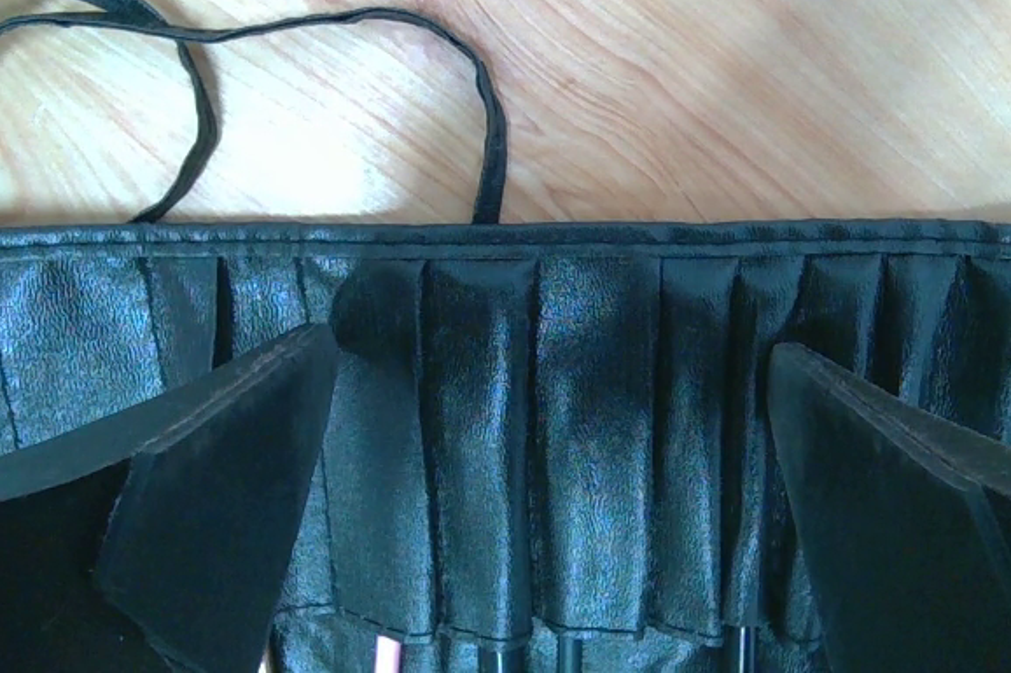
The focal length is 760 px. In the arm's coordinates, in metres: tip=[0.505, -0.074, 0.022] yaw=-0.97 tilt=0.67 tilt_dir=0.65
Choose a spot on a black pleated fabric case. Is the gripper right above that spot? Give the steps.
Black pleated fabric case: at (546, 502)
Spot straight below the gripper: (548, 354)
Gap right in the image ~ 0.000 m
Gap up in the image ~ -0.028 m
Image right, in the arm's axes = (cos(yaw), sin(yaw)) = (cos(-0.97), sin(-0.97)) = (0.565, -0.825)
Image up, in the arm's axes = (-sin(yaw), cos(yaw)) = (0.825, 0.565)
Move = gap right * image right + gap up * image up = 0.000 * (0.565, -0.825) + (-0.028) * (0.825, 0.565) = (-0.023, -0.016) m
Target = tip + move = (0.505, -0.074) + (-0.023, -0.016) = (0.482, -0.090) m
Length of the move = sqrt((-0.023)**2 + (-0.016)**2) = 0.028 m
Lined up (within 0.02 m)? 0.028 >= 0.02, so no
